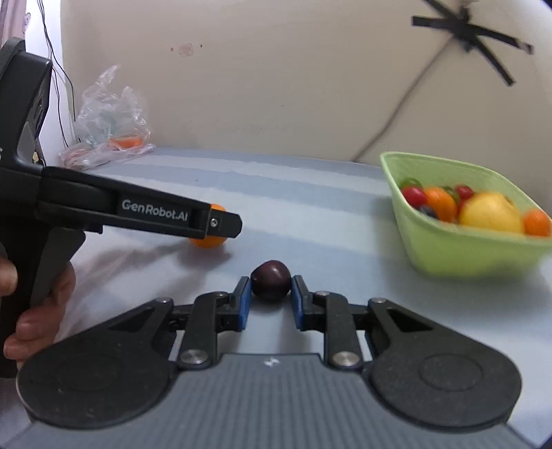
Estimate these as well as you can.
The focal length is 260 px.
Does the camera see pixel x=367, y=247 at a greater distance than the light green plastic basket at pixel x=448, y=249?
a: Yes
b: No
a
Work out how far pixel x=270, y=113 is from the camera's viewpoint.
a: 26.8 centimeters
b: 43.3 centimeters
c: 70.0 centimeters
b
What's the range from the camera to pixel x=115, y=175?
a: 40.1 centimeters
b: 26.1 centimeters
a
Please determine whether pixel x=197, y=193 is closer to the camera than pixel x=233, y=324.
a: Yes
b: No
b
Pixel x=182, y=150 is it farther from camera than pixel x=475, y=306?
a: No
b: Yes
b
